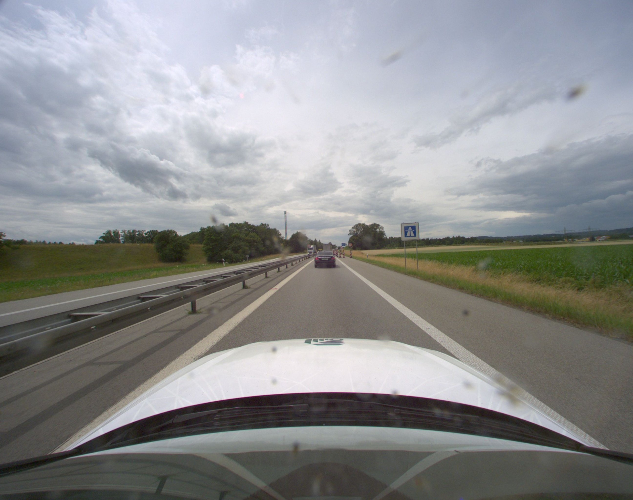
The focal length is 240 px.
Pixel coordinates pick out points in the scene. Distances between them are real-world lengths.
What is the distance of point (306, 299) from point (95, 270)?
304ft

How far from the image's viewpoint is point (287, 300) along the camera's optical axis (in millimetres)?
7214

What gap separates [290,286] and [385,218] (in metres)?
10.6

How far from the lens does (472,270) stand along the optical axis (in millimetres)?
21131

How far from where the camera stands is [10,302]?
870cm

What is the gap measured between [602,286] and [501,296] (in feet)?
33.7

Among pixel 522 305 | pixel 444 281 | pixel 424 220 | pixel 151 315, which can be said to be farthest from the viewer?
pixel 424 220

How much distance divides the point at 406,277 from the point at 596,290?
9329mm

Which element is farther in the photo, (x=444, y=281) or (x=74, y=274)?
(x=74, y=274)

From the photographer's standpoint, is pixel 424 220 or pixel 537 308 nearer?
pixel 537 308

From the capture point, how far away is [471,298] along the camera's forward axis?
6878 millimetres

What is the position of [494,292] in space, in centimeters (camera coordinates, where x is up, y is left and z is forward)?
(-132, -525, 718)

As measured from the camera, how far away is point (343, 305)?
6.31 metres

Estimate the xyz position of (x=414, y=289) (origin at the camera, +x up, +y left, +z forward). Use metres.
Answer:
(-1.47, -3.38, 8.57)

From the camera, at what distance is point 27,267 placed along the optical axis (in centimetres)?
6434

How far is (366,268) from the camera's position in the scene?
18689mm

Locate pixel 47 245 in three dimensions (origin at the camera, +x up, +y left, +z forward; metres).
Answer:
(0.85, 86.27, 74.65)

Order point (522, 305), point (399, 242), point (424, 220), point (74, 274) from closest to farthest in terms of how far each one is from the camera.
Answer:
point (522, 305)
point (424, 220)
point (399, 242)
point (74, 274)

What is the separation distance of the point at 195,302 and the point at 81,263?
96.3 m

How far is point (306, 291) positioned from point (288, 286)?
5.40 feet

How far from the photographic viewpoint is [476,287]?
790 cm

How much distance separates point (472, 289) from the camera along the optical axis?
7.93m

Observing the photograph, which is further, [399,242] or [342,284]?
[399,242]
